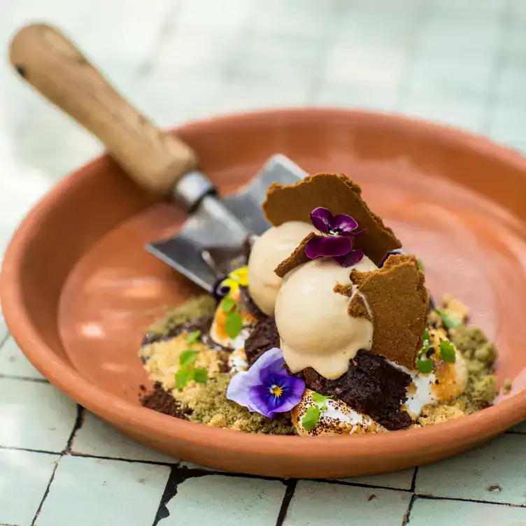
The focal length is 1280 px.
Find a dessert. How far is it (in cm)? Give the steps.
Position in the image: (318, 331)
Edges: (145, 336), (478, 328)
Size in the image = sqrt((478 - 145)^2 + (336 - 328)^2) = 333 px
Physical size ≈ 15.1 cm
Distance = focal length * physical size / size in the image = 1280 * 15.1 / 333 = 58.0 cm
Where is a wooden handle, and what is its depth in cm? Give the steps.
Position in the image: (99, 108)
Edges: (17, 33), (178, 178)
Size in the image = sqrt((178 - 17)^2 + (178 - 33)^2) = 217 px
Physical size ≈ 12.1 cm
Distance = focal length * physical size / size in the image = 1280 * 12.1 / 217 = 71.4 cm
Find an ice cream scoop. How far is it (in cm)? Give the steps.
Position in the image: (320, 319)
Edges: (317, 259), (326, 378)
Size in the image = sqrt((326 - 317)^2 + (378 - 259)^2) = 119 px
Physical size ≈ 5.2 cm
Distance = focal length * physical size / size in the image = 1280 * 5.2 / 119 = 55.9 cm
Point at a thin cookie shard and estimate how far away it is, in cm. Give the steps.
Position in the image: (333, 201)
Edges: (271, 185), (401, 243)
Size in the image = sqrt((401 - 271)^2 + (243 - 185)^2) = 142 px
Physical size ≈ 6.5 cm
Distance = focal length * physical size / size in the image = 1280 * 6.5 / 142 = 58.6 cm
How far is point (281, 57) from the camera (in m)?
0.954
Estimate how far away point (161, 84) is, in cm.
92.4
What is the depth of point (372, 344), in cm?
56.4
